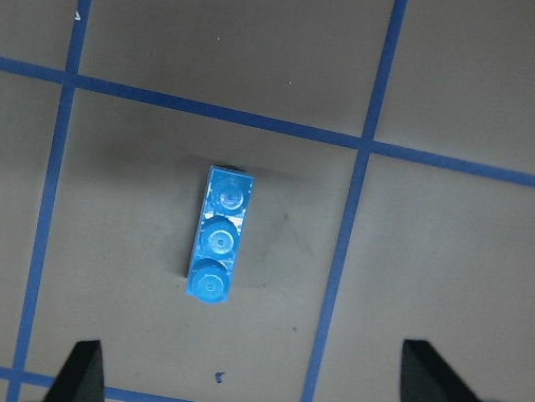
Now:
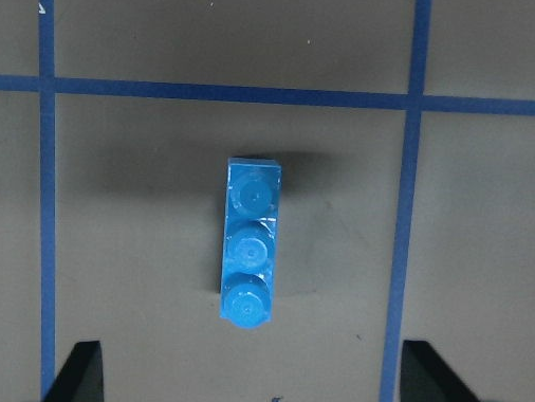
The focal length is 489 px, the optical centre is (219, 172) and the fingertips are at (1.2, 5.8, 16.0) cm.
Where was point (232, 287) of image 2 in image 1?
[200, 269]
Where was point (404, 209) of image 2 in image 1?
[345, 229]
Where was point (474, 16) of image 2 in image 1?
[419, 85]
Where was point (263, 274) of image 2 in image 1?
[227, 262]
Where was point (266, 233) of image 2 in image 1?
[234, 229]
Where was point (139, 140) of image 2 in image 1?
[139, 138]
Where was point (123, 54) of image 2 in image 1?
[138, 66]
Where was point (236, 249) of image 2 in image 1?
[208, 237]
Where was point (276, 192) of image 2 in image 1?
[247, 197]
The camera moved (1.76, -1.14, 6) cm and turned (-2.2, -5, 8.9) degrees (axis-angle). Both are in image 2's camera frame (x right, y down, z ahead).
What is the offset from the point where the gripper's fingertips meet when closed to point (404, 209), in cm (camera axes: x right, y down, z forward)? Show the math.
Match in image 1: (345, 229)
Lens distortion: small
Corrected for the turn = (345, 229) rotated by (2.2, 5, -8.9) degrees = (397, 187)
Parallax in y = 187 - 209 = -22 px
Pixels from centre = 187 - 172 = 15 px
Depth = (focal length * move down - pixels from centre * move ahead) / parallax = (489 * (-1.14) - 15 * 6) / (-22) = (-557.46 - 90) / (-22) = -647.46 / (-22) = 29.4 cm
Right of the camera = (x - centre x) * depth / focal length = (404 - 219) * 29.4 / 489 = 11.1 cm
Down from the camera = (y - centre y) * depth / focal length = (209 - 172) * 29.4 / 489 = 2.2 cm
From the fingertips = (right, down, depth) - fingertips = (11.1, 2.2, 29.4) - (1.2, 5.8, 16.0) = (9.9, -3.6, 13.4) cm
Between the fingers? no
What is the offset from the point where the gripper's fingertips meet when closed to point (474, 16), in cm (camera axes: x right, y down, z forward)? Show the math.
Match in image 1: (419, 85)
Lens distortion: small
Corrected for the turn = (419, 85) rotated by (2.2, 5, -8.9) degrees = (454, 27)
Parallax in x = 454 - 474 = -20 px
Pixels from centre = 454 - 219 = 235 px
Depth = (focal length * move right - pixels from centre * move ahead) / parallax = (489 * 1.76 - 235 * 6) / (-20) = (860.64 - 1410) / (-20) = -549.36 / (-20) = 27.5 cm
Right of the camera = (x - centre x) * depth / focal length = (474 - 219) * 27.5 / 489 = 14.3 cm
Down from the camera = (y - centre y) * depth / focal length = (16 - 172) * 27.5 / 489 = -8.8 cm
From the fingertips = (right, down, depth) - fingertips = (14.3, -8.8, 27.5) - (1.2, 5.8, 16.0) = (13.1, -14.6, 11.5) cm
Between the fingers? no
